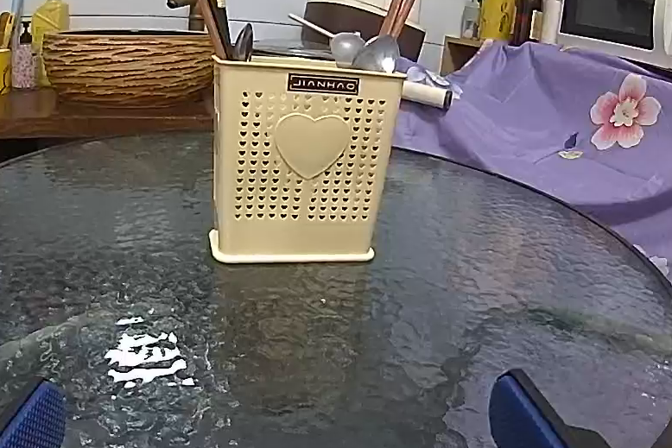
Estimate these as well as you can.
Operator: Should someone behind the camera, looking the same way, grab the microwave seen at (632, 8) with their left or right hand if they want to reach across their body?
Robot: left
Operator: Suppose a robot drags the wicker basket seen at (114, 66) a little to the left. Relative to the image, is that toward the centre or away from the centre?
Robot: away from the centre
